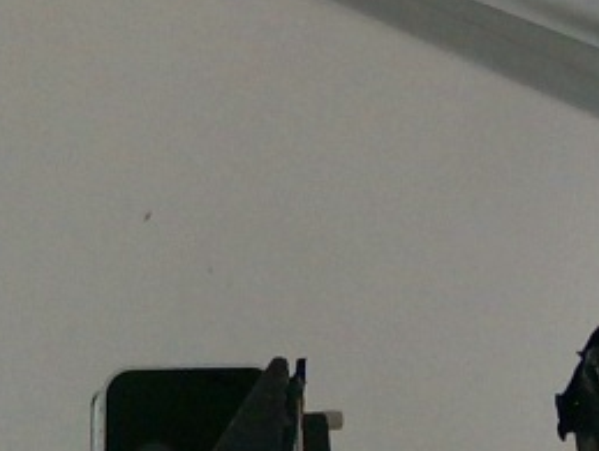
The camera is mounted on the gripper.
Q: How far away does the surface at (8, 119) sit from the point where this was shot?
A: 79 cm.
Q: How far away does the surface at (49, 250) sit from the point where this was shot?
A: 78 cm.
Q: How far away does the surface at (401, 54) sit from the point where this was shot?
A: 82 cm.
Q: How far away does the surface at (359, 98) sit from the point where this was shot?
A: 82 cm.
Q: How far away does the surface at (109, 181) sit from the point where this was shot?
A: 79 cm.
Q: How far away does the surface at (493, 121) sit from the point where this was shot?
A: 82 cm.
